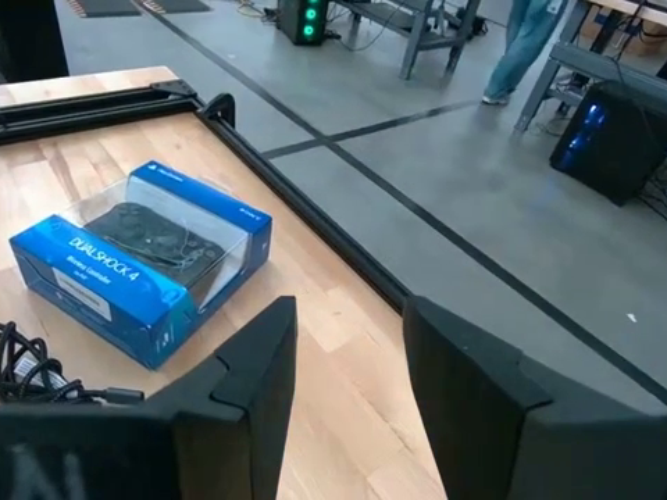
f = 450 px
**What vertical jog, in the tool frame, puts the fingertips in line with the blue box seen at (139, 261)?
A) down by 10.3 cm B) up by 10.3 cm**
A

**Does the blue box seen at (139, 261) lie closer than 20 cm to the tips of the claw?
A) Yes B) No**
B

